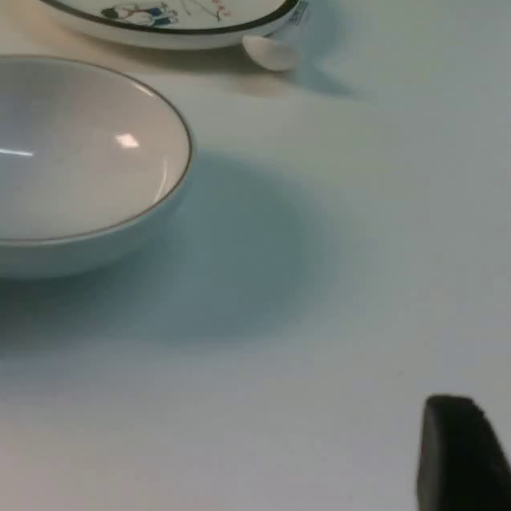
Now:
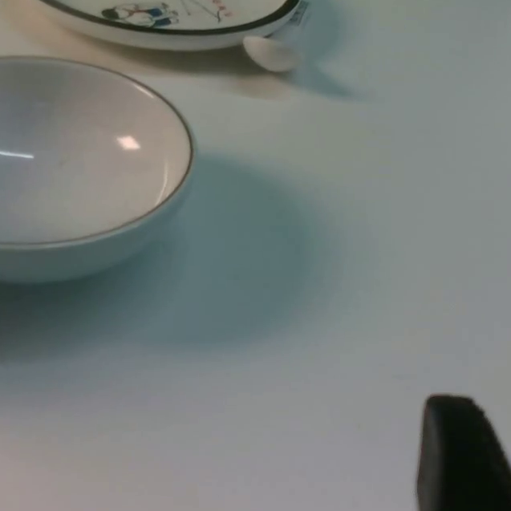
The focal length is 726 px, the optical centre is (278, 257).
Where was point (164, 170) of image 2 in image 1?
[163, 168]
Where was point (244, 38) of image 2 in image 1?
[243, 37]
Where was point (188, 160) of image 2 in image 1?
[187, 157]
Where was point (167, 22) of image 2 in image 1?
[166, 21]
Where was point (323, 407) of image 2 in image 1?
[321, 405]
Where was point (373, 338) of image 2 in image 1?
[371, 336]
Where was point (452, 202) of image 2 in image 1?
[451, 201]
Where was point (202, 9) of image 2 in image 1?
[202, 8]
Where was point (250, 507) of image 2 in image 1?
[248, 504]
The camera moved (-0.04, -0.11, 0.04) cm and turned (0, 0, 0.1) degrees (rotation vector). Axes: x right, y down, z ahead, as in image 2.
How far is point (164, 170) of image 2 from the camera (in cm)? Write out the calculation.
Match in image 1: (163, 168)
Lens distortion: small
Without the rotation = (163, 168) rotated by (0, 0, -0.1) degrees = (163, 168)
Parallax in y = 168 - 170 = -2 px, too small to triangulate
Depth ≈ 31.6 cm
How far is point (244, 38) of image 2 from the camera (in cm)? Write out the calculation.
Match in image 1: (243, 37)
Lens distortion: small
Without the rotation = (243, 37) rotated by (0, 0, -0.1) degrees = (243, 37)
Parallax in x = 243 - 244 = -1 px, too small to triangulate
Depth ≈ 43.1 cm
